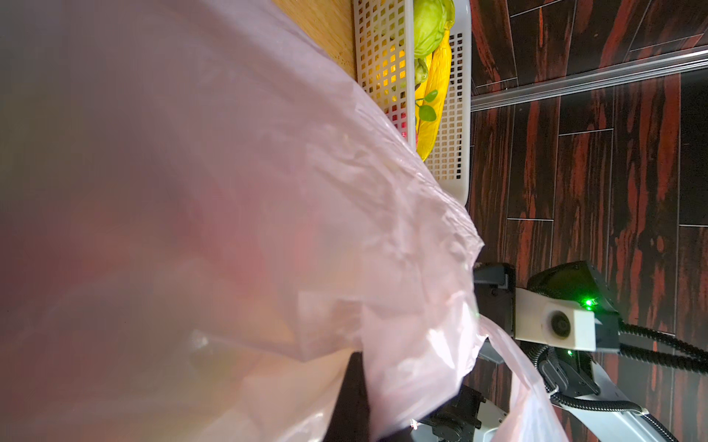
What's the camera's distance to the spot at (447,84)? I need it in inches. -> Roughly 16.7 inches.
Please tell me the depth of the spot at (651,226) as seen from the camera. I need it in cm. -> Around 57.2 centimeters.
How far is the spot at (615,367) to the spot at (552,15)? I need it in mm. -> The distance is about 748 millimeters.
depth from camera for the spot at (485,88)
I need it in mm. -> I'd say 754 millimeters.
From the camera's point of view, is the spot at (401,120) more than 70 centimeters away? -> Nope
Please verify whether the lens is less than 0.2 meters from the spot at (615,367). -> Nope
